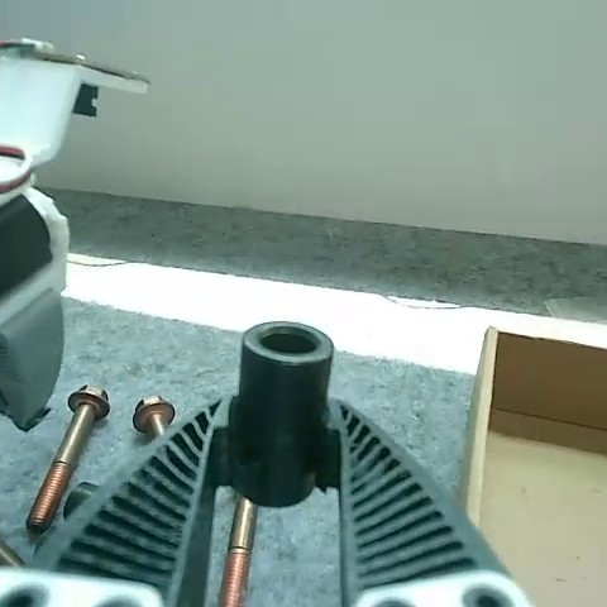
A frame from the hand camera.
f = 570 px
Figure out the length of the held sleeve. 39 mm
Let's figure out how wide the held sleeve is. 19 mm
Out of the held sleeve and the lone bolt, which one is the farther away? the lone bolt
